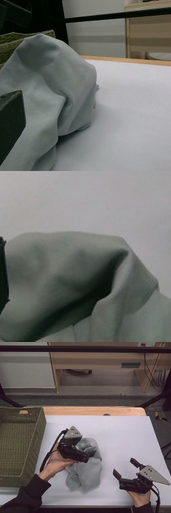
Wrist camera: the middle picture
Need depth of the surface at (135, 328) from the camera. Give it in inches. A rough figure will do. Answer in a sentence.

It's roughly 7 inches from the lens.

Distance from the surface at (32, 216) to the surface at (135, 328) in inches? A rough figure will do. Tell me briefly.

Best guess: 8 inches.

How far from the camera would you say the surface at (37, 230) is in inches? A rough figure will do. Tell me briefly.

Roughly 13 inches from the viewpoint.

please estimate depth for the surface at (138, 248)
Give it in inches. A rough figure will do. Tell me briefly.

About 12 inches from the camera.

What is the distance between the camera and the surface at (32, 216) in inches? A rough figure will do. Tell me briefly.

13 inches.

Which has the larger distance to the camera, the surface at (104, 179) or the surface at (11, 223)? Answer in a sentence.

The farther one is the surface at (104, 179).

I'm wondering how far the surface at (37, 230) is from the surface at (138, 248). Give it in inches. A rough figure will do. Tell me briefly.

5 inches

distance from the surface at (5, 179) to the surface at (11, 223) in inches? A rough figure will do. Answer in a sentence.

I get 3 inches.

